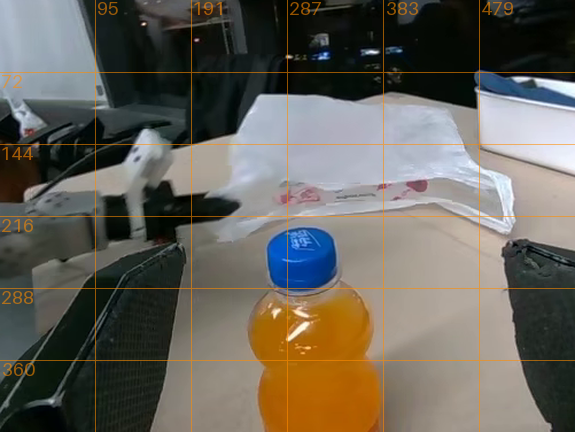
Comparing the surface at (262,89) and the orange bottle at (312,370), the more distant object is the surface at (262,89).
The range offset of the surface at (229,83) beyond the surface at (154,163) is 66.2 centimeters.
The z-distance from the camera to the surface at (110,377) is 6.5 centimeters.
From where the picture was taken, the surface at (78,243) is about 40.1 centimeters away.
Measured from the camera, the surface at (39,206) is 39.6 centimeters away.
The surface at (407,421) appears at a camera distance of 25.8 centimeters.
